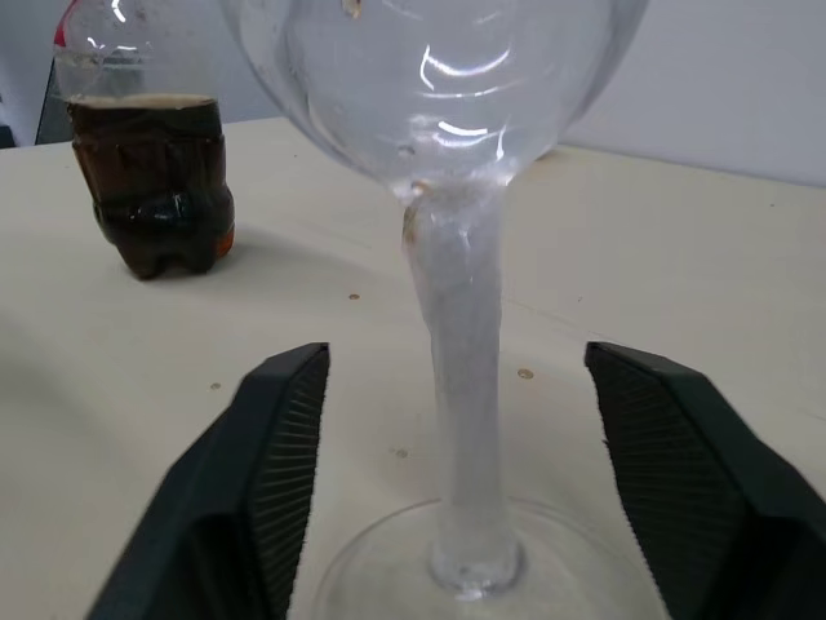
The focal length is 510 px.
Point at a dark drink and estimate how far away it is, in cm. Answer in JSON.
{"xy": [151, 181], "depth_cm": 23.3}
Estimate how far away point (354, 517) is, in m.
0.117
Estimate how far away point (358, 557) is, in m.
0.107
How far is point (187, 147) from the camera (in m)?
0.238
